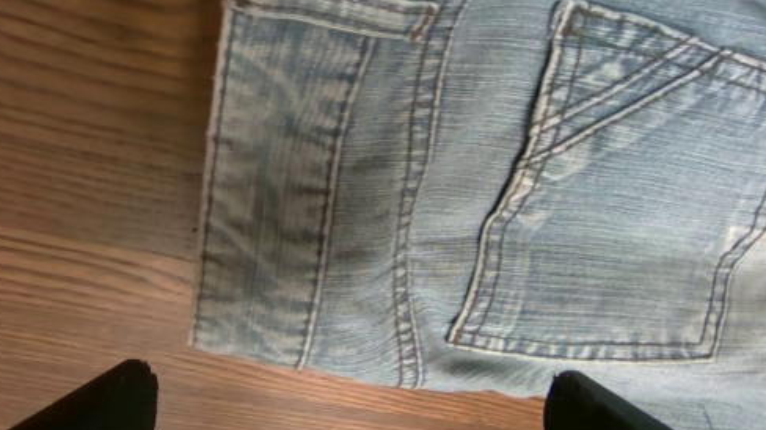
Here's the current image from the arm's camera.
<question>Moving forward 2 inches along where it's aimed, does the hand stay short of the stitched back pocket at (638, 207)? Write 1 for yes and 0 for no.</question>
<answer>1</answer>
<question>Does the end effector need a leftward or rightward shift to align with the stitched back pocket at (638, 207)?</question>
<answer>For alignment with the stitched back pocket at (638, 207), the direction of travel is right.</answer>
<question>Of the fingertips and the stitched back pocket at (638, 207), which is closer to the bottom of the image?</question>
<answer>The fingertips are nearer the bottom of the image than the stitched back pocket at (638, 207).</answer>
